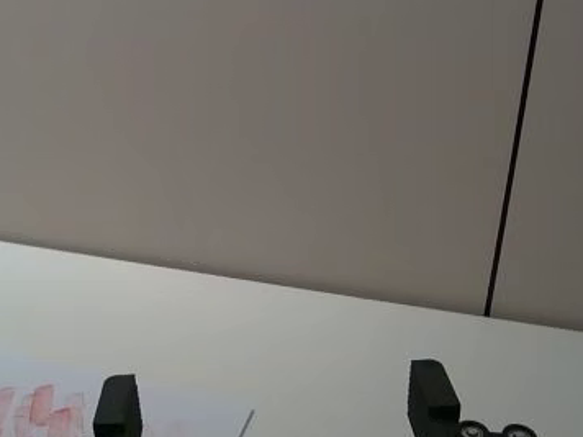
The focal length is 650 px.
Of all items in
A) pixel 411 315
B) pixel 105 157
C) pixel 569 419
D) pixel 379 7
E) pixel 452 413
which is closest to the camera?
pixel 452 413

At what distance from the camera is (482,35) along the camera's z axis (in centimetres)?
45.1

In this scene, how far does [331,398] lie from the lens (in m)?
0.425

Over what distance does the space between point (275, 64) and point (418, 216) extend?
162 millimetres

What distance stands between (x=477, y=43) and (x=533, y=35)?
0.119 ft

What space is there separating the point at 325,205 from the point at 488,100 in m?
0.149

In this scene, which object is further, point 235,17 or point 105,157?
point 105,157

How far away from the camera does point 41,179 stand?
0.592 meters

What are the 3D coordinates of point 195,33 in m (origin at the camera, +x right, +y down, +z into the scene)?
(-0.075, -0.145, 0.503)

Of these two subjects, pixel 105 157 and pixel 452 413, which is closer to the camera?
pixel 452 413

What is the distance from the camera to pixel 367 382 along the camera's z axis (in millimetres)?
441

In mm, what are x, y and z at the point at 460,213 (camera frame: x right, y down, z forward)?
(129, -4, 501)

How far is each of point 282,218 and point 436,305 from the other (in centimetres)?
14.5

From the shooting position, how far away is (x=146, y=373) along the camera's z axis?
1.446 ft

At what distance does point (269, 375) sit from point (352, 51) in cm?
24.1

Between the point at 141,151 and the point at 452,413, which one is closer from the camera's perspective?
the point at 452,413

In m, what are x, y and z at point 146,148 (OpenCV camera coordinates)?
(-0.125, -0.061, 0.552)

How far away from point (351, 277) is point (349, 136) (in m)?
0.121

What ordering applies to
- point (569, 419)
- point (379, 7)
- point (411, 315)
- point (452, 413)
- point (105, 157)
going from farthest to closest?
point (105, 157) → point (411, 315) → point (379, 7) → point (569, 419) → point (452, 413)

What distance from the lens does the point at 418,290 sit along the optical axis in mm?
535

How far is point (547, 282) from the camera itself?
1.654 ft

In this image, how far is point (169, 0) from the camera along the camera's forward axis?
0.499 meters

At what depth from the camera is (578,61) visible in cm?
44.1
